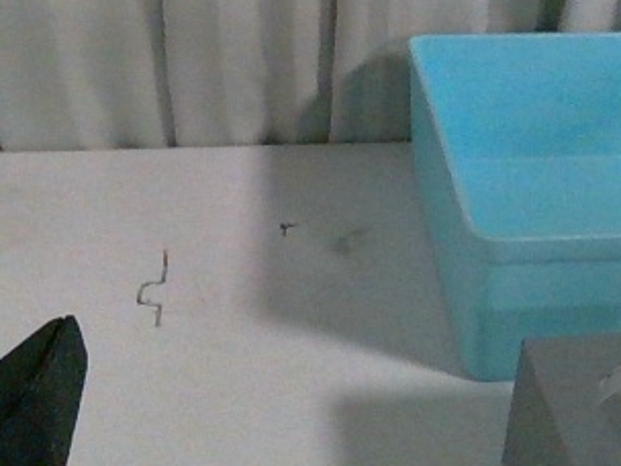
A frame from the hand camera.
Query: Depth to the point at (395, 328), please. [m] Number only.
Result: 0.473
Query: Depth to the point at (575, 19), please. [m] Number only.
Result: 0.579
Query: Depth to the point at (33, 464), please. [m] Number only.
Result: 0.089
